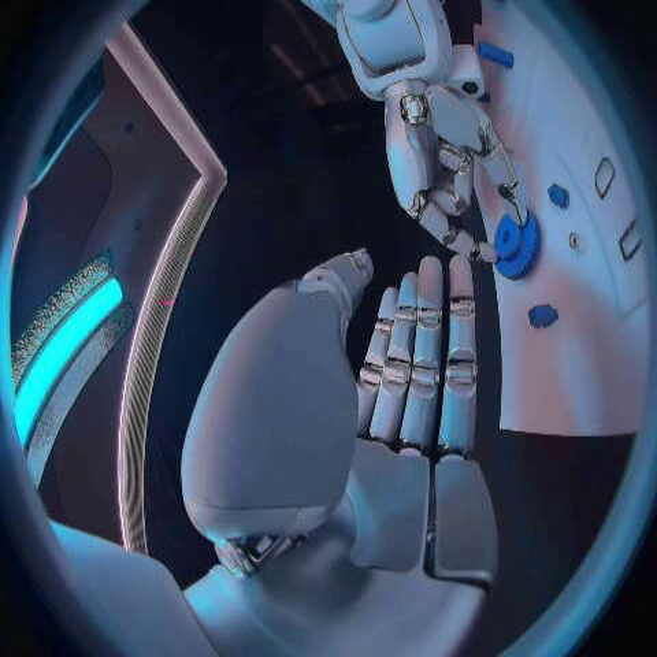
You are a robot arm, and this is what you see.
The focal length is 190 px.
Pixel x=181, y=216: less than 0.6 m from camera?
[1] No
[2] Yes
[1] No
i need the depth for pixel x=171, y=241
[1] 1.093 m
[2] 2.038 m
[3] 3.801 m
[1] 1.093 m
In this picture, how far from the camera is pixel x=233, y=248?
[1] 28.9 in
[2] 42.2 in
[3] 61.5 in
[2] 42.2 in
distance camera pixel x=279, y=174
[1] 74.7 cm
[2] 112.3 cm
[2] 112.3 cm
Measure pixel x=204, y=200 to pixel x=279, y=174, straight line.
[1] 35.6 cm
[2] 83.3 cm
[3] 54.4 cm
[2] 83.3 cm
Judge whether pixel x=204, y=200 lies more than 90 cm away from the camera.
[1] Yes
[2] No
[1] Yes
